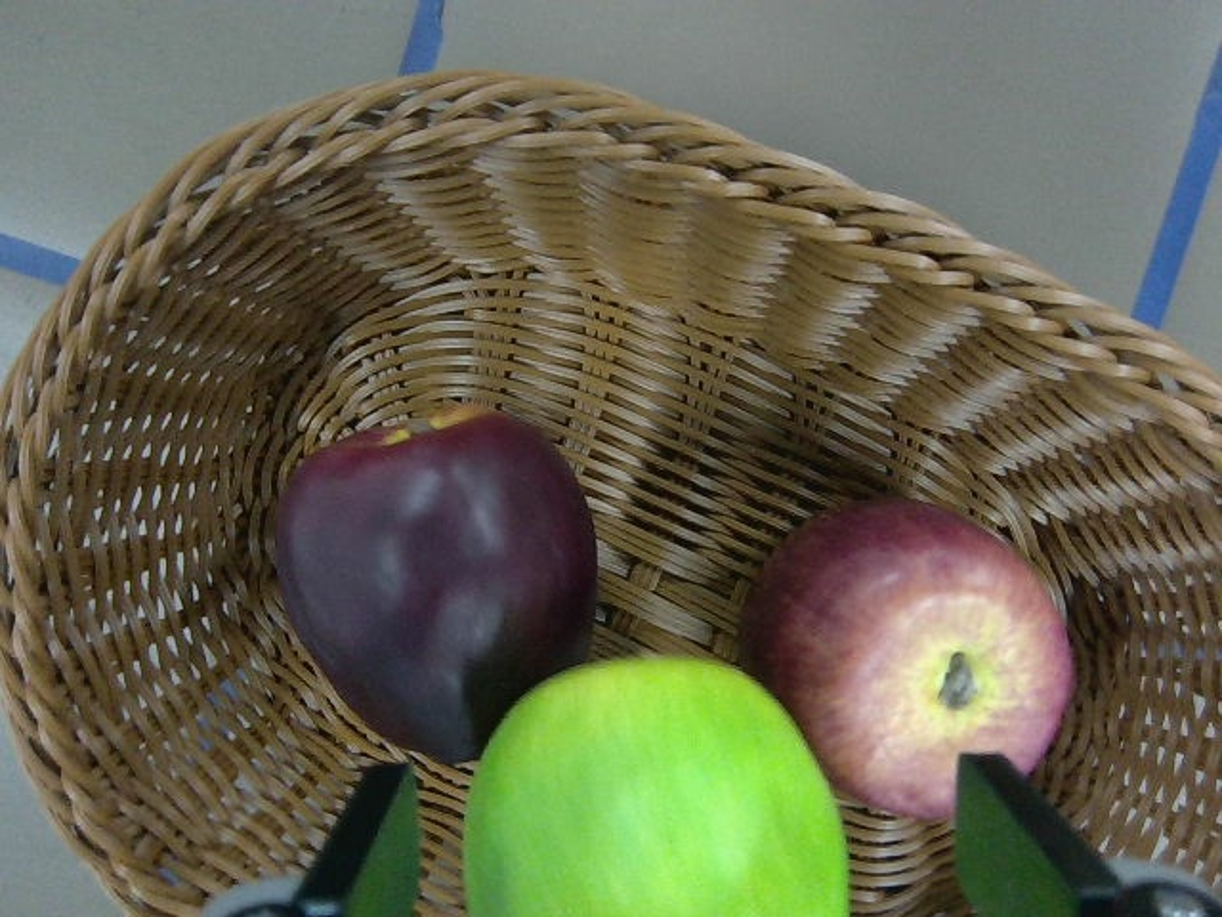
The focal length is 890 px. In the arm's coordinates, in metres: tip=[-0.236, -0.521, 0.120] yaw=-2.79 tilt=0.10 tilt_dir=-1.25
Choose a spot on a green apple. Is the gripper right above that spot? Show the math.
Green apple: pixel (646, 788)
Where the gripper would land: (680, 780)
Error right in the image ~ -0.007 m
Error up in the image ~ 0.002 m
Image right, in the arm's axes = (cos(yaw), sin(yaw)) = (cos(-2.79), sin(-2.79)) = (-0.939, -0.344)
Image up, in the arm's axes = (-sin(yaw), cos(yaw)) = (0.344, -0.939)
Move = error right * image right + error up * image up = -0.007 * (-0.939, -0.344) + 0.002 * (0.344, -0.939) = (0.007, 0.001) m
Target = tip + move = (-0.236, -0.521) + (0.007, 0.001) = (-0.229, -0.520) m
Distance to move = sqrt(0.007**2 + 0.001**2) = 0.007 m
Lined up (within 0.02 m)? 0.007 < 0.02, so yes
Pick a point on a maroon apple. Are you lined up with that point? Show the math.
Maroon apple: pixel (440, 558)
Where the gripper would land: (680, 780)
Error right in the image ~ -0.049 m
Error up in the image ~ 0.038 m
Image right, in the arm's axes = (cos(yaw), sin(yaw)) = (cos(-2.79), sin(-2.79)) = (-0.939, -0.344)
Image up, in the arm's axes = (-sin(yaw), cos(yaw)) = (0.344, -0.939)
Move = error right * image right + error up * image up = -0.049 * (-0.939, -0.344) + 0.038 * (0.344, -0.939) = (0.059, -0.019) m
Target = tip + move = (-0.236, -0.521) + (0.059, -0.019) = (-0.177, -0.540) m
Distance to move = sqrt(0.059**2 + (-0.019)**2) = 0.062 m
Lined up (within 0.02 m)? 0.062 >= 0.02, so no
